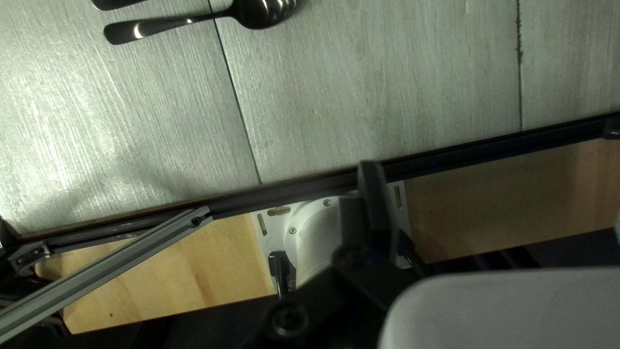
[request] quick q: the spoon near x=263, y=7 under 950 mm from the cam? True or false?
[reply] true
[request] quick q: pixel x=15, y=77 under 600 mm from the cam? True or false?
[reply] true
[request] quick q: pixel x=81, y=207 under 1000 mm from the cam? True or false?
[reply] true
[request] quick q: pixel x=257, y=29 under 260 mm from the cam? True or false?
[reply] false
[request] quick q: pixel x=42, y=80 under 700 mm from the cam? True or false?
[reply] true
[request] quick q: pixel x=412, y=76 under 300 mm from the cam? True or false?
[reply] false
